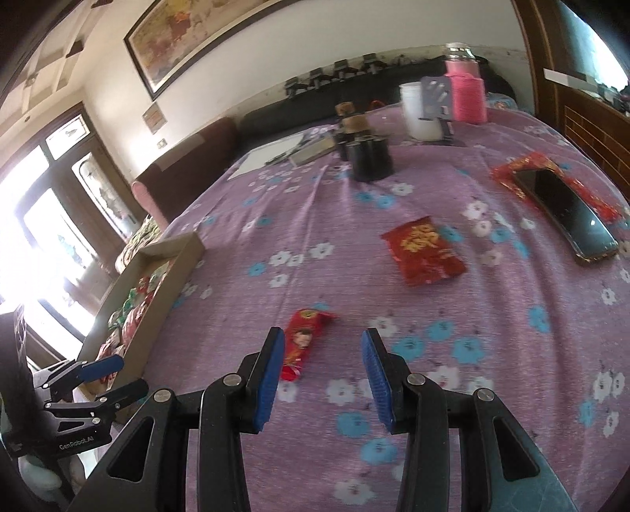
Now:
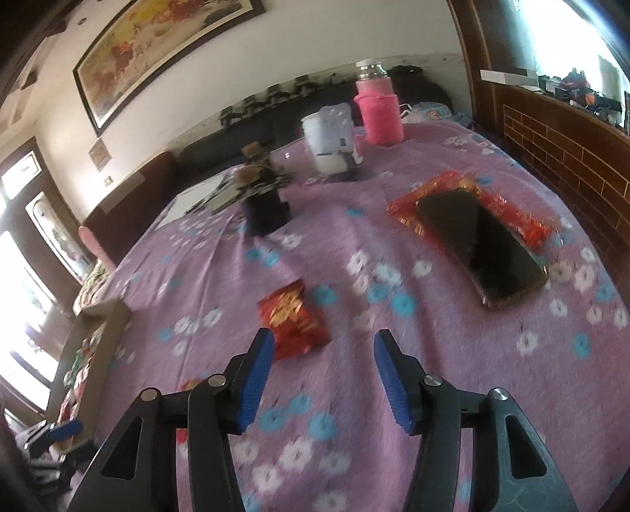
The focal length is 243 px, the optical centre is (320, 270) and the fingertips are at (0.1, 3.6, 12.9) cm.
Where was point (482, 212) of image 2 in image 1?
[567, 189]
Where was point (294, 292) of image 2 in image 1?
[427, 225]
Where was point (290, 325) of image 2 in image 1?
[430, 251]
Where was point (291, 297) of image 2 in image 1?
[425, 228]
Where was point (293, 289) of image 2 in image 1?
[425, 223]
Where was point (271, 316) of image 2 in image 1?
[404, 245]
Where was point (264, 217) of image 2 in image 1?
[370, 165]
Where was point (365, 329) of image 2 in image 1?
[492, 264]
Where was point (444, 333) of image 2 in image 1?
[553, 275]
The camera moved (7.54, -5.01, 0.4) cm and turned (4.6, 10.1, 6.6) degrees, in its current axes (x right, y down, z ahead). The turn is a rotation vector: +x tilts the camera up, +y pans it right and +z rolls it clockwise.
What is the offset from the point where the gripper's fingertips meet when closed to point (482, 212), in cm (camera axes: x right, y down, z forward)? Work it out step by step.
Same point in image 1: (567, 189)
Lens distortion: too large to triangulate
Depth by eye: about 21.0 cm
Right of the camera: about 17.0 cm
Down from the camera: about -6.1 cm
Offset = (right, down, depth) - fingertips = (17.0, -6.1, 21.0) - (0.1, 3.6, 12.9) = (16.9, -9.7, 8.1) cm
Between the fingers? no
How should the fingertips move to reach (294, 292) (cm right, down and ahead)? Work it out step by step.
Same point in image 1: (427, 225)
Lens distortion: too large to triangulate
Depth by eye: about 20.7 cm
Right of the camera = (x - centre x) * depth / focal length = (294 - 320) * 20.7 / 243 = -2.2 cm
Down from the camera = (y - centre y) * depth / focal length = (292 - 270) * 20.7 / 243 = 1.9 cm
Offset = (right, down, depth) - fingertips = (-2.2, 1.9, 20.7) - (0.1, 3.6, 12.9) = (-2.3, -1.7, 7.8) cm
Between the fingers? no
